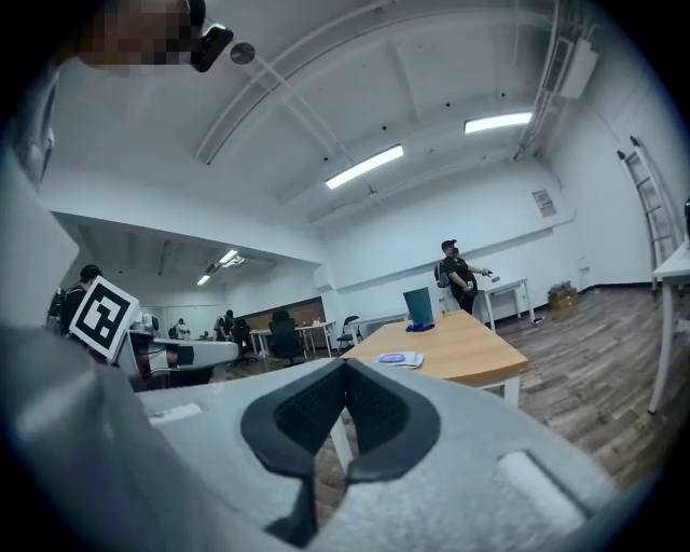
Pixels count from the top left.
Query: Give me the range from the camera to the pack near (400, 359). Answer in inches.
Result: Approximately 22.1 in.
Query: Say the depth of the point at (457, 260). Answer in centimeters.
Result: Estimated at 224.3 cm.
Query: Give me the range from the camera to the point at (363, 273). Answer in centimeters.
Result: 347.9 cm from the camera.
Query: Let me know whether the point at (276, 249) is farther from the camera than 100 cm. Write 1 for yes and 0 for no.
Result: 1
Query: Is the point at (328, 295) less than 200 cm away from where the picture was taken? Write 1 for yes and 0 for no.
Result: 0
